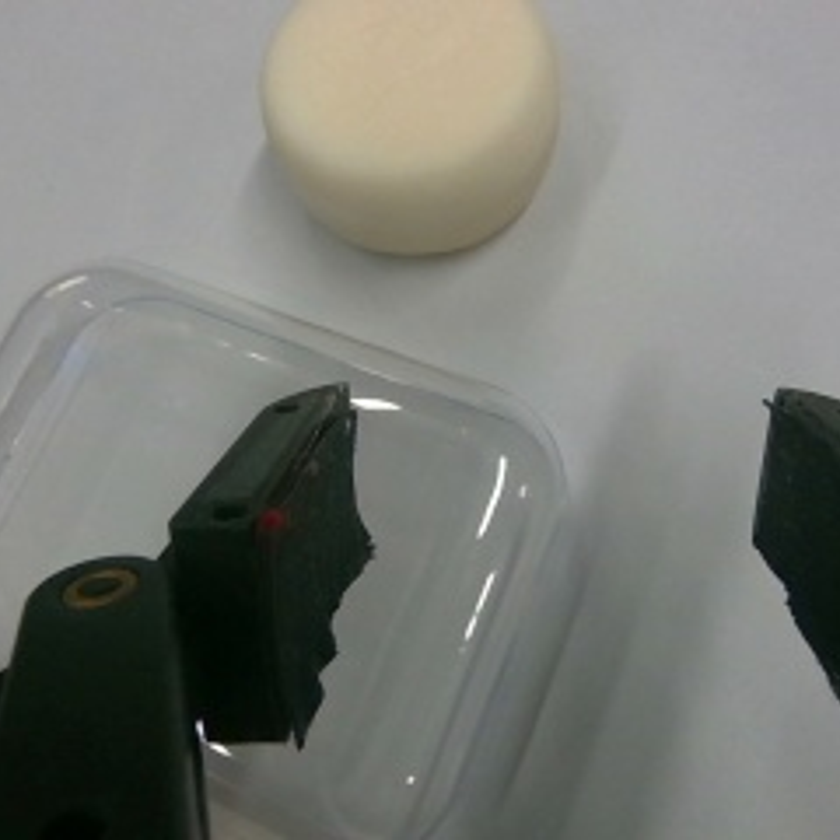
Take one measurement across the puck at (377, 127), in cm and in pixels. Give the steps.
Physical size: about 6.2 cm
Edges: (267, 127), (558, 127)
Size in the image = 558 - 267 = 291 px
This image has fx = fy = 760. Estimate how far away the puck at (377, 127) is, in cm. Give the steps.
Distance = focal length * physical size / size in the image = 760 * 6.2 / 291 = 16.2 cm
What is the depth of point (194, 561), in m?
0.07
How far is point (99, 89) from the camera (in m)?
0.21
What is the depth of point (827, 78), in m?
0.18
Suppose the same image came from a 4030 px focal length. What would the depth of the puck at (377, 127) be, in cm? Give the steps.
Distance = focal length * physical size / size in the image = 4030 * 6.2 / 291 = 85.9 cm
